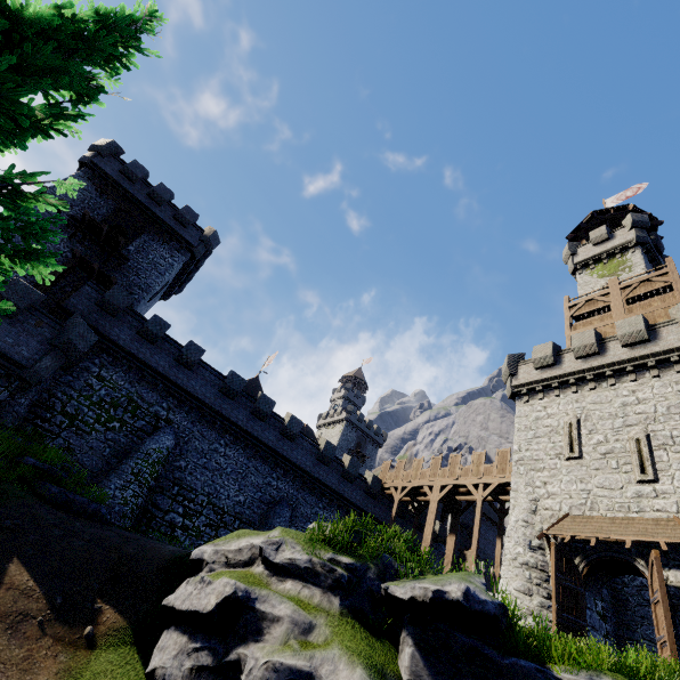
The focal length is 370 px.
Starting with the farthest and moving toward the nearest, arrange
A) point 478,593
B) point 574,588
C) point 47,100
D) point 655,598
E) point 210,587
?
1. point 574,588
2. point 655,598
3. point 210,587
4. point 478,593
5. point 47,100

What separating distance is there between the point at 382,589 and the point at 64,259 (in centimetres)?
2927

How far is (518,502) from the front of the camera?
20023 mm

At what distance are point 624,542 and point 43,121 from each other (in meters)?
22.3

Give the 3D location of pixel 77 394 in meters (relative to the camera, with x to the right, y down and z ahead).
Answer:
(-16.09, 3.33, 22.81)

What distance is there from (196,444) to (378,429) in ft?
176

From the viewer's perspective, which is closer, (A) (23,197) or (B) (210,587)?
(A) (23,197)

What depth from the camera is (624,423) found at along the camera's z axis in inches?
730

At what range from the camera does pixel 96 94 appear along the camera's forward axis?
448 centimetres

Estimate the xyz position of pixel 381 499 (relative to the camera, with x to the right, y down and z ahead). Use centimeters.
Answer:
(390, 1486, 3411)

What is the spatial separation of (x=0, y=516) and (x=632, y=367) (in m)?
29.0

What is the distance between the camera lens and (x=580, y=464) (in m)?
18.9

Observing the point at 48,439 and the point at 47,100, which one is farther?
the point at 48,439

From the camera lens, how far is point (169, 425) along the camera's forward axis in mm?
25455

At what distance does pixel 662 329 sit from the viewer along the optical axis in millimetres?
19734

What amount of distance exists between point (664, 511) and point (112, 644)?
21.1 m

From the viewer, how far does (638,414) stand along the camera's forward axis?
60.2 ft

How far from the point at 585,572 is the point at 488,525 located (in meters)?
28.9

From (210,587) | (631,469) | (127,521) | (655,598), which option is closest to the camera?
(210,587)

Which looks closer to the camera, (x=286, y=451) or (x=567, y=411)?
(x=567, y=411)

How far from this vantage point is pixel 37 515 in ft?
46.7

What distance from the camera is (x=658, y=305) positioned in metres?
21.5

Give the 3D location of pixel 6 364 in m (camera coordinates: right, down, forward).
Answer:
(-16.72, 1.24, 18.76)
